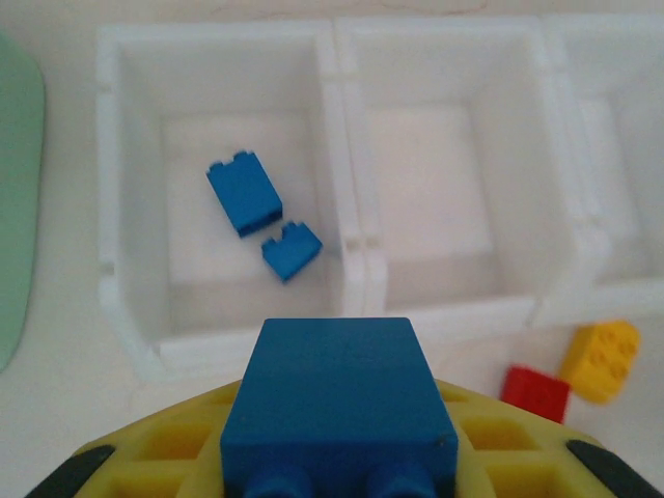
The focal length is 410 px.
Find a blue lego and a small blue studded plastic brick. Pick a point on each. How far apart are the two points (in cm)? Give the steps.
Blue lego: at (339, 415), depth: about 6.0 cm
Small blue studded plastic brick: at (292, 253), depth: about 23.6 cm
Offset in the image plane: about 3.3 cm
Depth offset = 23.6 - 6.0 = 17.6 cm
Distance = sqrt(offset in the image plane^2 + depth offset^2) = sqrt(3.3^2 + 17.6^2) = 17.9 cm
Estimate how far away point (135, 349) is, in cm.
20.0
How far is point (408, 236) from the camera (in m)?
0.280
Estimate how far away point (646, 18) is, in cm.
24.9
